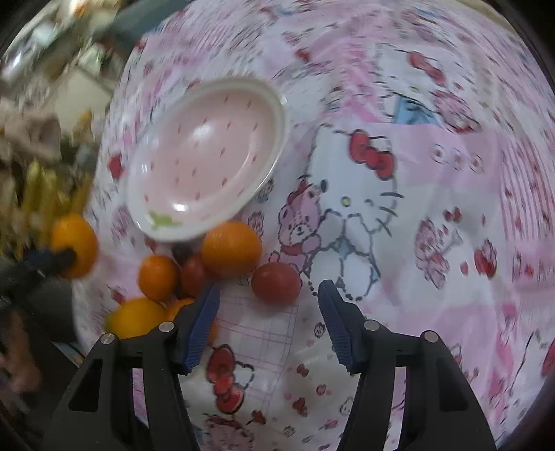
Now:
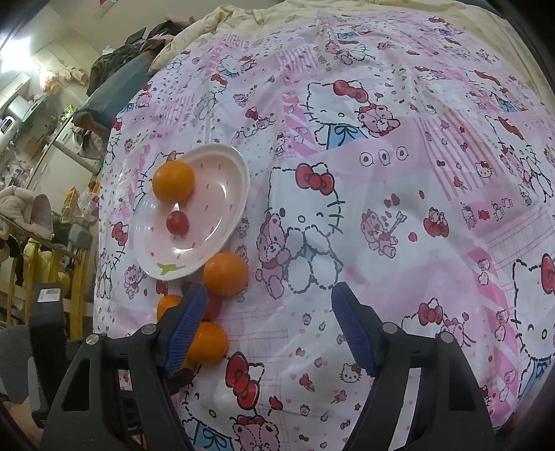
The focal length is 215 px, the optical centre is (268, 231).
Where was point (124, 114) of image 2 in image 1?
[150, 35]
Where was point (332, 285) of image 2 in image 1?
[359, 297]
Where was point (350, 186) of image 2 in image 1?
[413, 179]
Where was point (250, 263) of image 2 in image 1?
[265, 239]
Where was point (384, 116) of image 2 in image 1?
[463, 112]
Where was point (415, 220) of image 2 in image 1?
[469, 248]
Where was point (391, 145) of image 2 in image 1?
[466, 149]
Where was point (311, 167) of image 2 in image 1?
[370, 138]
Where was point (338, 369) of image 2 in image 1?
[340, 401]
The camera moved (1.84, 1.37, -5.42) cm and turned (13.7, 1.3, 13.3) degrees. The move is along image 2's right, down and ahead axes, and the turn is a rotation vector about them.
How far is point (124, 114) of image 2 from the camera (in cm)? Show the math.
Same point in image 1: (150, 35)
Lens distortion: too large to triangulate
Depth ≈ 40.5 cm
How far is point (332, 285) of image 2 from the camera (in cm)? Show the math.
Same point in image 1: (359, 297)
Lens distortion: too large to triangulate
Depth ≈ 17.5 cm
